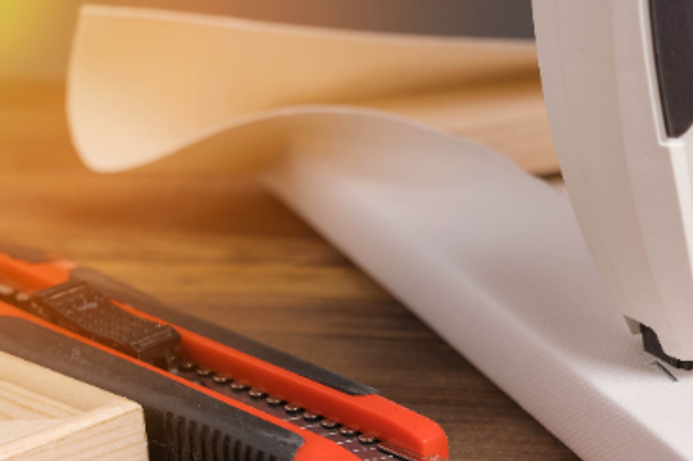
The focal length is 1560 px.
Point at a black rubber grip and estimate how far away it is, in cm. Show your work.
Pixel: (216, 331)
Endpoints: (72, 271), (374, 392)
Apparent span = sqrt((374 - 72)^2 + (392 - 271)^2) = 325 px
Physical span ≈ 7.0 cm
Depth = focal length * physical span / apparent span = 1560 * 7.0 / 325 = 33.6 cm
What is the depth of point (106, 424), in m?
0.29
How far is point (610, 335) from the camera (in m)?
0.33
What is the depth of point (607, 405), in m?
0.31
